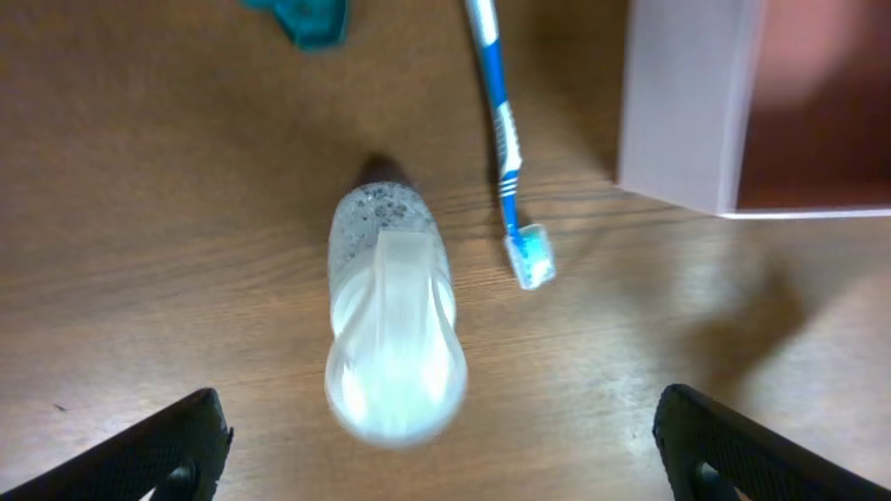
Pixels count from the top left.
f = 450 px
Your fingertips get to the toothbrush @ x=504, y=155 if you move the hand 1.3 inches to the right, 0.4 inches up and 7.2 inches forward.
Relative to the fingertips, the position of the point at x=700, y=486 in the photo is lower.
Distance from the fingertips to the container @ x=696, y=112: 7.0 inches.
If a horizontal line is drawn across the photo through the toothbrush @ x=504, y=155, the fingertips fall below it.
